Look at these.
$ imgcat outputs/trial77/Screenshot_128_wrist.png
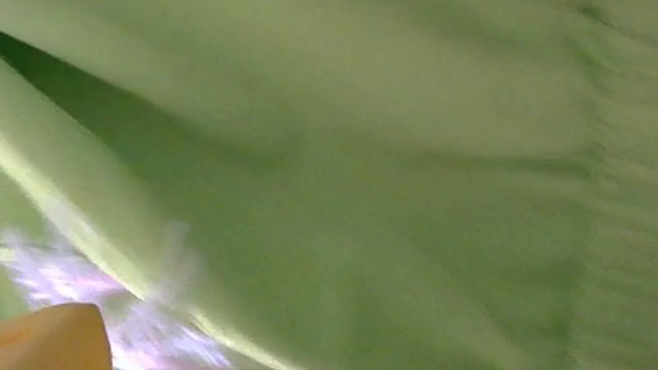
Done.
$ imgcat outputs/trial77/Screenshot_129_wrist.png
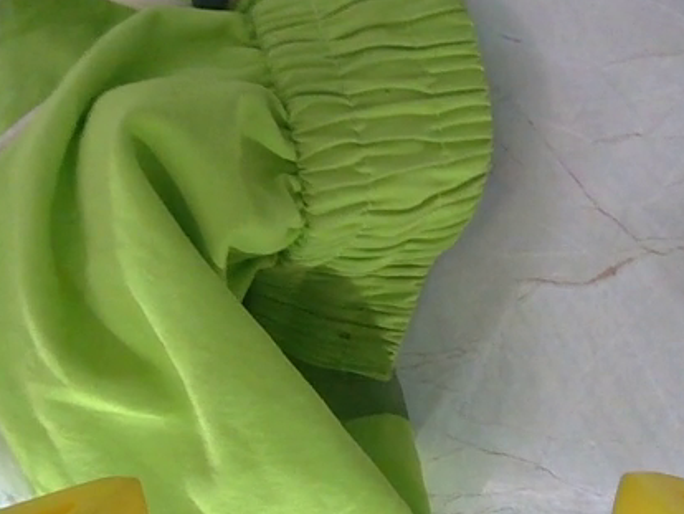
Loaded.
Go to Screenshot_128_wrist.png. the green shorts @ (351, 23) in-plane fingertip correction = Left: 7 millimetres, then up: 19 millimetres
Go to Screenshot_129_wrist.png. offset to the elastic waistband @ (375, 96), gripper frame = Left: 0 millimetres, then up: 44 millimetres, then forward: 69 millimetres
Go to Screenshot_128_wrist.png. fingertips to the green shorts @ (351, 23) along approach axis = 77 millimetres
